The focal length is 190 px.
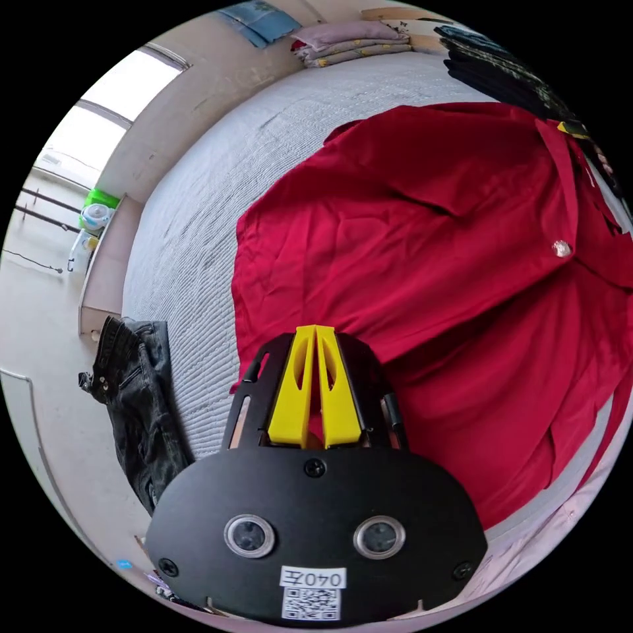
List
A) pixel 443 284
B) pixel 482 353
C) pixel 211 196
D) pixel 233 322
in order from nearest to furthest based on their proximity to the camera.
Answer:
pixel 482 353, pixel 443 284, pixel 233 322, pixel 211 196

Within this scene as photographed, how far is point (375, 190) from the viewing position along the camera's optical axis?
161 mm

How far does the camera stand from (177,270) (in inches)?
13.31

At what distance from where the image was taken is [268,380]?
3.24 inches

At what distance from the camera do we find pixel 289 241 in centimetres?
20.1

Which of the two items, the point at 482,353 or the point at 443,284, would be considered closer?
the point at 482,353

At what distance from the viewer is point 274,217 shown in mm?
219

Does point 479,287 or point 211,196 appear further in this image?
point 211,196

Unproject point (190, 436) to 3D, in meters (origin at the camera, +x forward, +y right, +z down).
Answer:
(0.242, -0.227, 0.201)

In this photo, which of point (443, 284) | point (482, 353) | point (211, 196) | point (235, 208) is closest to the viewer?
point (482, 353)

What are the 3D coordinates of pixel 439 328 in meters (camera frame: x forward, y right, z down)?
(0.120, 0.087, 0.004)

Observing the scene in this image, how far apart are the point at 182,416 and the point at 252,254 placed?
308 mm

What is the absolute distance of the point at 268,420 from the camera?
0.066 m

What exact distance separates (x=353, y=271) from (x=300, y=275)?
0.177 feet

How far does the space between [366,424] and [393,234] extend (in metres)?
0.153

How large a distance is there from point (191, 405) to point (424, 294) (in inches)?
13.84

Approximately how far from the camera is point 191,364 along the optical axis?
258mm

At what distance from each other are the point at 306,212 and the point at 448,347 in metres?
0.202

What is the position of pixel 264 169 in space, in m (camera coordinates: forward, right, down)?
(0.277, -0.108, -0.294)

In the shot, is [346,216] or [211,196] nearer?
[346,216]

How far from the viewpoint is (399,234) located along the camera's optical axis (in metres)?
0.147

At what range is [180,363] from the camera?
0.275m

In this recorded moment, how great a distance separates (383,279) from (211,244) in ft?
1.007
